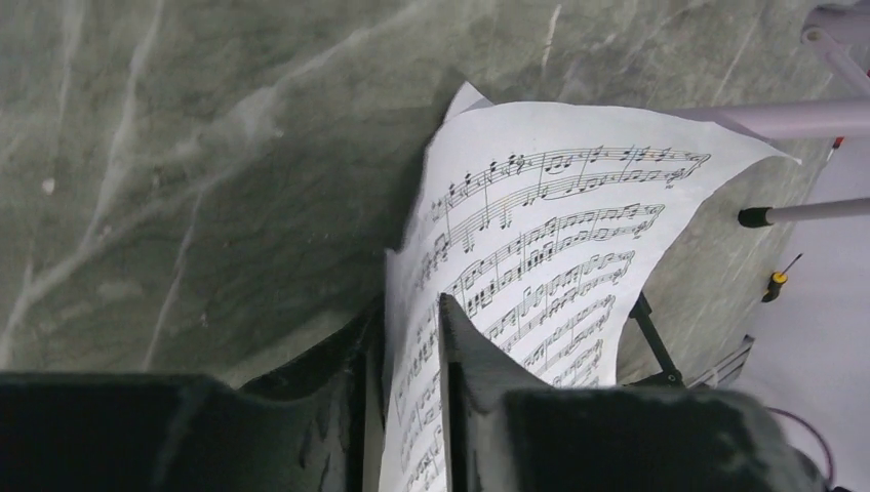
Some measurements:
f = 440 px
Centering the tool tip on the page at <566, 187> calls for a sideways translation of 6.1 centimetres right.
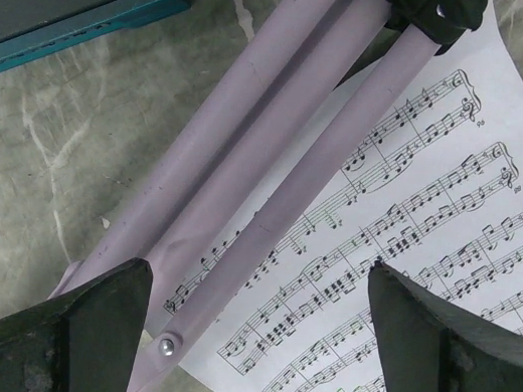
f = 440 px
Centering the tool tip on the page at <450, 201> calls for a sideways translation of 9.3 centimetres right.
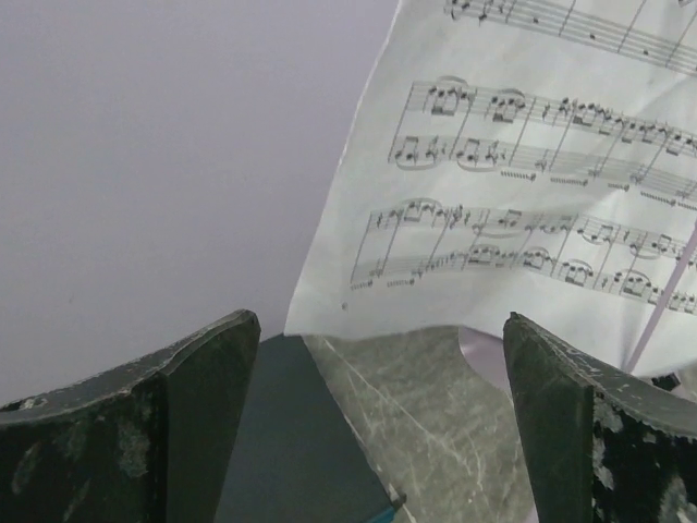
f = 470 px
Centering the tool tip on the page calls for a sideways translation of 4.7 centimetres right.
